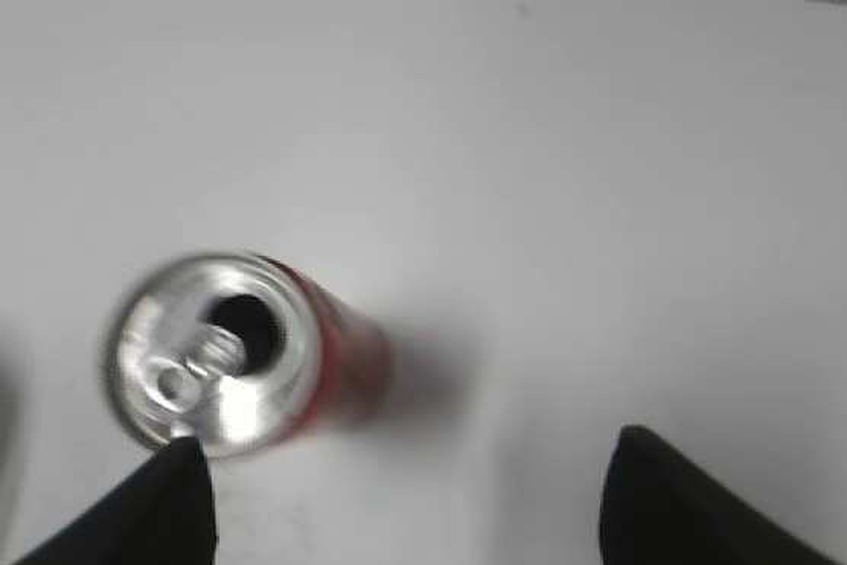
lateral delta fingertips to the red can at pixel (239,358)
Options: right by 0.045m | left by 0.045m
left by 0.045m

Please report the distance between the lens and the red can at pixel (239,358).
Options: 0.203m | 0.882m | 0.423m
0.203m

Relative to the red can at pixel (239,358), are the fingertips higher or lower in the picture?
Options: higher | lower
lower

